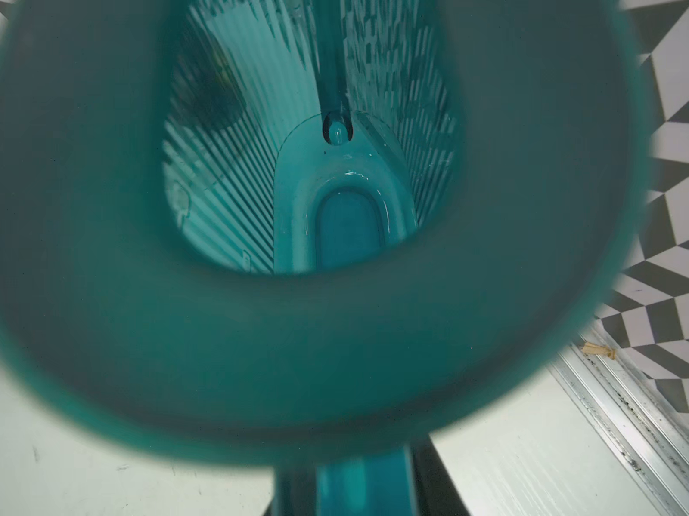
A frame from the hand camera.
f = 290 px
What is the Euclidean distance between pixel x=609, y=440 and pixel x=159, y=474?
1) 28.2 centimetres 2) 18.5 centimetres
1) 28.2 centimetres
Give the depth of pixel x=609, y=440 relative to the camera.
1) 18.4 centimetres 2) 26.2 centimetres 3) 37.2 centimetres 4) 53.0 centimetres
1) 18.4 centimetres
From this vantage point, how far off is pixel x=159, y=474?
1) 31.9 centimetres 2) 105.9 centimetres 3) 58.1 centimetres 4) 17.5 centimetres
4) 17.5 centimetres
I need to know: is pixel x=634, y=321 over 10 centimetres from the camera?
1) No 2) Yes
2) Yes
